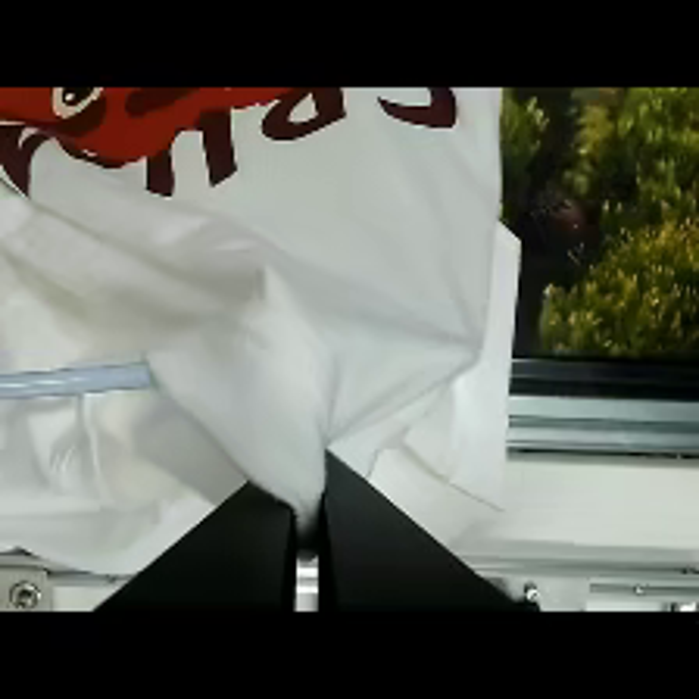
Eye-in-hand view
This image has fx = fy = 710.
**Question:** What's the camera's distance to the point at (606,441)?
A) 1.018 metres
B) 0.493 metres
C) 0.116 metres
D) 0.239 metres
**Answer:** B

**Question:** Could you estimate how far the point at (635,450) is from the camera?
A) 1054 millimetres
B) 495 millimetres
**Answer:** B

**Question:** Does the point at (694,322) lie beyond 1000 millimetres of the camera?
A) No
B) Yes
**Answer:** A

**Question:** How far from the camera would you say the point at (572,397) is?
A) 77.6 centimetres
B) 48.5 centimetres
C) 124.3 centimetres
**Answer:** B

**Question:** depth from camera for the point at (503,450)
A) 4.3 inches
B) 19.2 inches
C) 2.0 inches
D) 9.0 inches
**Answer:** B

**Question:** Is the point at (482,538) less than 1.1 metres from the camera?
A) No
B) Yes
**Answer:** B

